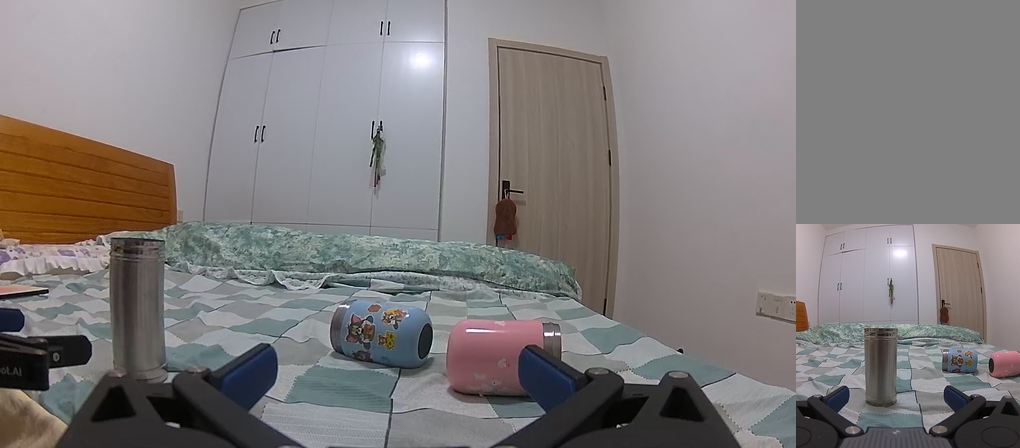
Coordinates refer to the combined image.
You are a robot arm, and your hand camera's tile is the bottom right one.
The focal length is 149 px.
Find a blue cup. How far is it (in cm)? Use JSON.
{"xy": [960, 363], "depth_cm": 43.5}
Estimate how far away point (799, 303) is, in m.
1.70
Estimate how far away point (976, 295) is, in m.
2.19
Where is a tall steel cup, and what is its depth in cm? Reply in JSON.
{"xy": [880, 367], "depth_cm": 26.4}
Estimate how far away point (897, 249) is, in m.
2.12
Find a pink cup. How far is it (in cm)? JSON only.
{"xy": [1006, 363], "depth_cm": 35.2}
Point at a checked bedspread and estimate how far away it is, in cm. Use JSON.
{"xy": [818, 368], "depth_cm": 53.4}
